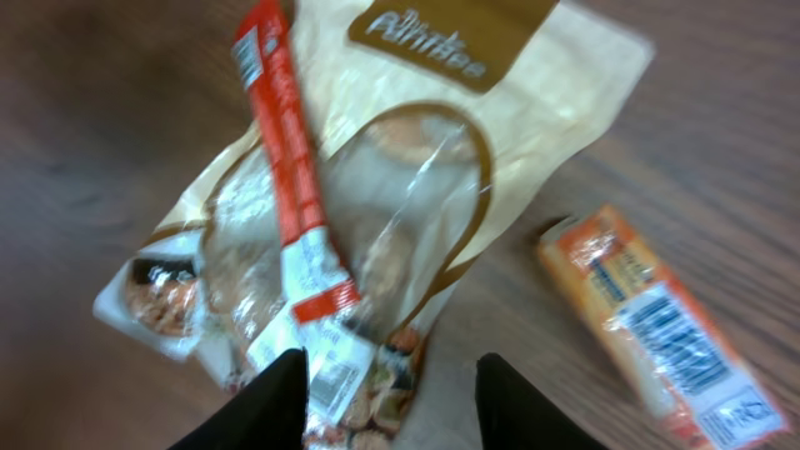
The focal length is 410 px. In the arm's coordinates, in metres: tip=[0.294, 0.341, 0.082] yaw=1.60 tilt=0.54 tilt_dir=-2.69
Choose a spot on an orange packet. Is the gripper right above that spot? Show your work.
Orange packet: pixel (688, 373)
Going straight down, the gripper lands at: (443, 313)
Gap right in the picture ~ 0.074 m
Gap up in the picture ~ -0.005 m
Picture right, in the arm's axes = (cos(yaw), sin(yaw)) = (cos(1.60), sin(1.60)) = (-0.029, 1.000)
Picture up, in the arm's axes = (-sin(yaw), cos(yaw)) = (-1.000, -0.029)
Move = gap right * picture right + gap up * picture up = 0.074 * (-0.029, 1.000) + (-0.005) * (-1.000, -0.029) = (0.003, 0.074) m
Target = tip + move = (0.294, 0.341) + (0.003, 0.074) = (0.297, 0.415) m
Length of the move = sqrt(0.003**2 + 0.074**2) = 0.074 m
Lined up (within 0.02 m)? 0.074 >= 0.02, so no
